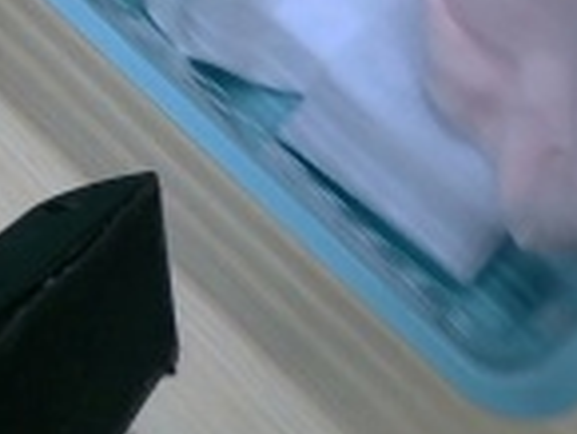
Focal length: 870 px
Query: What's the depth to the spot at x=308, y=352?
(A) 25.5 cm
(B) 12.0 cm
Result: A
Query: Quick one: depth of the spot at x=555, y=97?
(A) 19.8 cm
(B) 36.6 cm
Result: A
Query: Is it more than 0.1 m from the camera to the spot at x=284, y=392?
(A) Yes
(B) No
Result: A
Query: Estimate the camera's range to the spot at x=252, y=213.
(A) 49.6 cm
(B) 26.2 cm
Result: B
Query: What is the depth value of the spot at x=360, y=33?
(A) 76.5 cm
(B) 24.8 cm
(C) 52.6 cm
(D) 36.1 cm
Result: B
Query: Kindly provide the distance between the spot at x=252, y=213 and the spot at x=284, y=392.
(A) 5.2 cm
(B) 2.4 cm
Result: A
